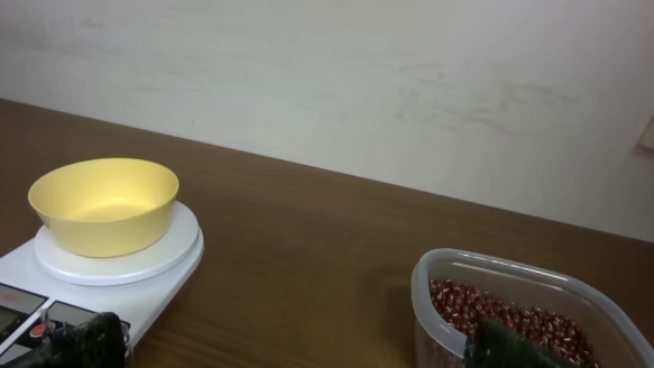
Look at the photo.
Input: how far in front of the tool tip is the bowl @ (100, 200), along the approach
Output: 26.2 cm.
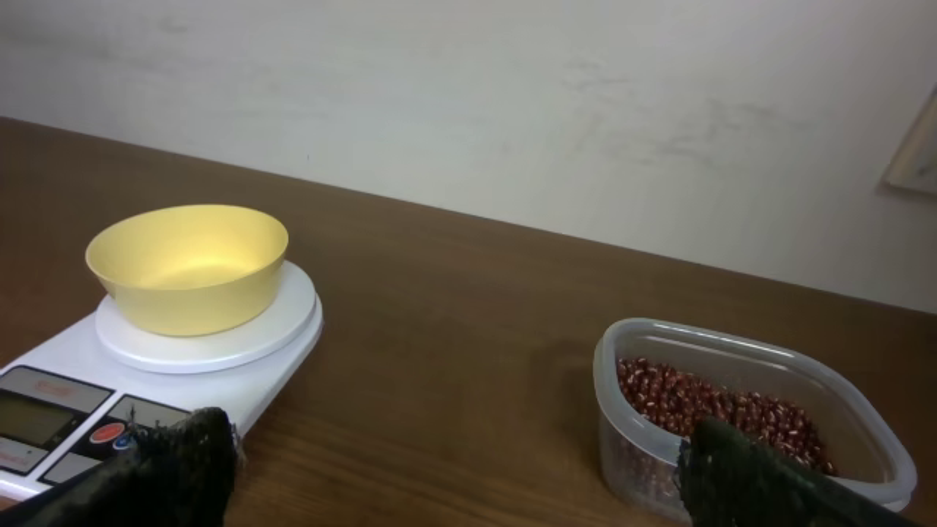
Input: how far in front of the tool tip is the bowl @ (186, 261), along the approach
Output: 25.7 cm.
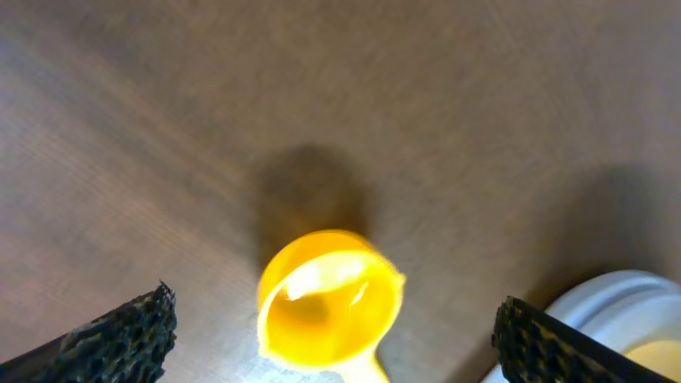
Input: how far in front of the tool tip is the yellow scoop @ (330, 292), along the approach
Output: 6.9 cm.
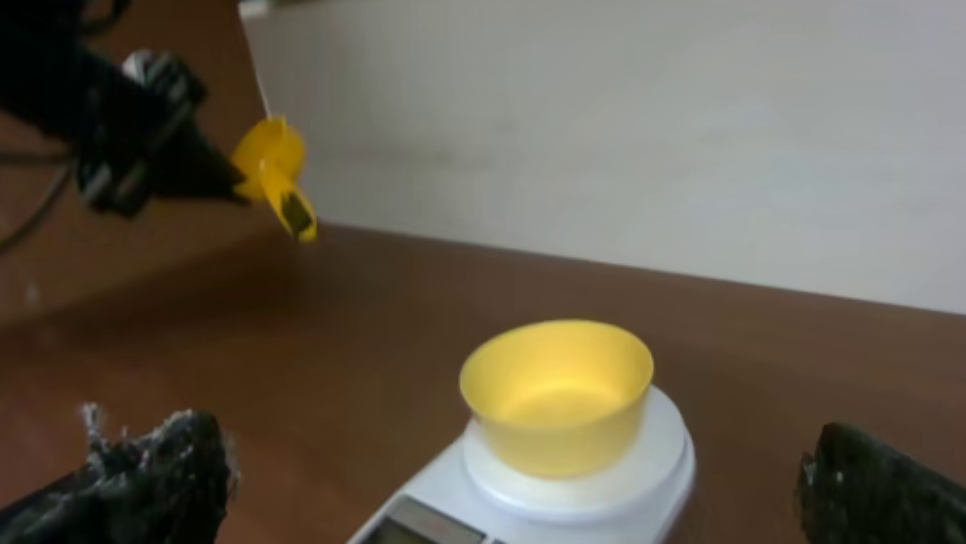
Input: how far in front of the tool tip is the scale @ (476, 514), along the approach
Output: 18.0 cm.
